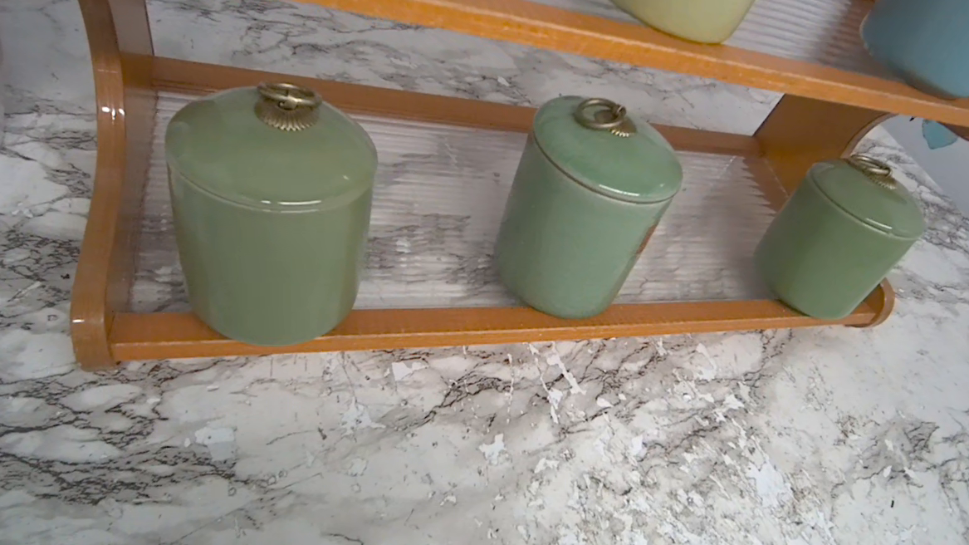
The estimated depth of the sage green canister at (267,156) from the camera is 19.8 cm.
Side to side, the width of the sage green canister at (267,156) is about 7.1 cm.
